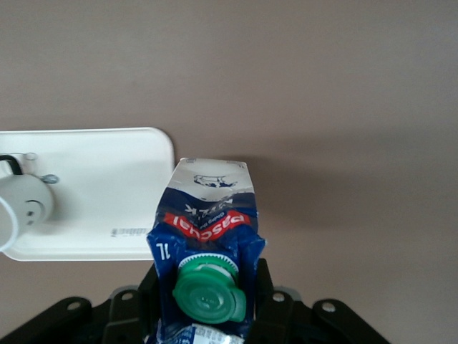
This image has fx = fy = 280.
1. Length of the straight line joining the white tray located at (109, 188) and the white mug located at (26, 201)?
0.110m
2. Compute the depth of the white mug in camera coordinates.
0.384m
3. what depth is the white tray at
0.435m
